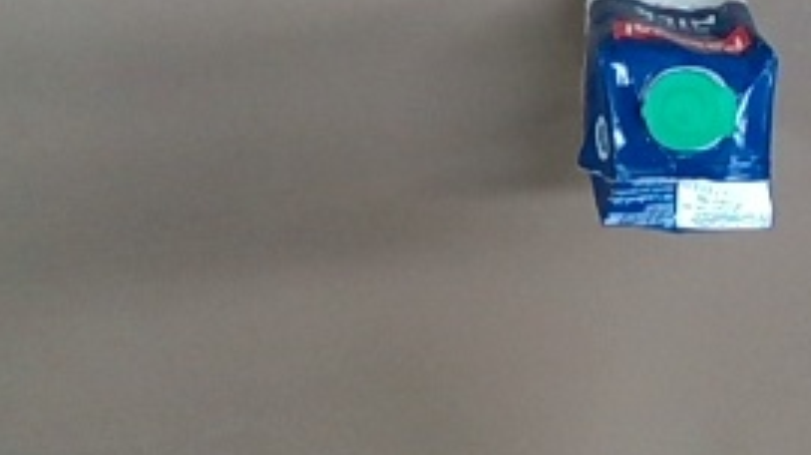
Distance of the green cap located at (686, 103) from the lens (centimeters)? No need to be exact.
Approximately 44 cm.

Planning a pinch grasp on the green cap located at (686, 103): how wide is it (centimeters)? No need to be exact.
The green cap located at (686, 103): about 4 cm.

